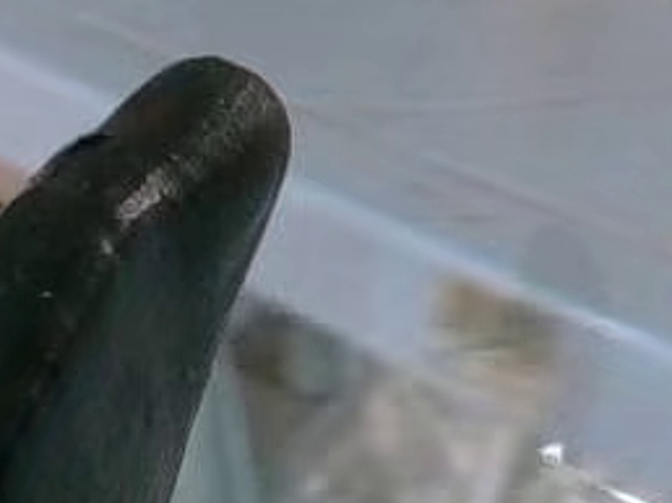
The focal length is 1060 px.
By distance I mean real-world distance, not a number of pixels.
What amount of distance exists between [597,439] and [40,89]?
0.19 meters

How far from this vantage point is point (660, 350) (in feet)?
0.73

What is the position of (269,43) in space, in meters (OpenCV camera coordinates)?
(-0.022, -0.068, 0.348)

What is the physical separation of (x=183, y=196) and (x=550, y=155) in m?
0.22

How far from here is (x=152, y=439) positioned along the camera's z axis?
0.274 feet

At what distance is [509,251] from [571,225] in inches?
0.80

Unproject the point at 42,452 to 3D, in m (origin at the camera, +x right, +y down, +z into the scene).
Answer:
(-0.016, 0.011, 0.065)

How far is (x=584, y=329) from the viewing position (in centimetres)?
23.3

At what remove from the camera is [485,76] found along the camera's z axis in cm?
33.2

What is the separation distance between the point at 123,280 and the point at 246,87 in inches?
1.28

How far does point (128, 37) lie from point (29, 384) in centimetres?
29.5

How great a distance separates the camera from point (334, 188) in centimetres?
26.8

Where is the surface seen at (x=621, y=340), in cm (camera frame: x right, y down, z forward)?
(6.1, 1.9, 22.7)

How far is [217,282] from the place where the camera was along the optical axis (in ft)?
0.31

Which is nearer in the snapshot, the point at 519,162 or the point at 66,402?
the point at 66,402

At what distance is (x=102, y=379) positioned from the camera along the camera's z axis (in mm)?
72

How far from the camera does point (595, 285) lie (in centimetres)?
23.9

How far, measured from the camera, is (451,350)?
0.26 m
